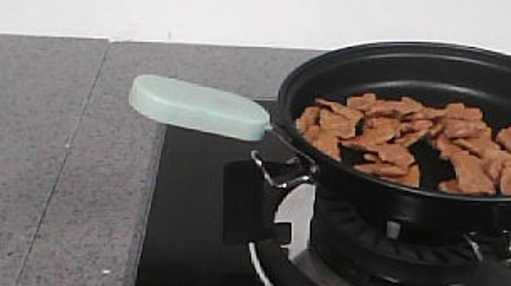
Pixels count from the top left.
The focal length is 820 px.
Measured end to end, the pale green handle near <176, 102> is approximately sixty-three millimetres.
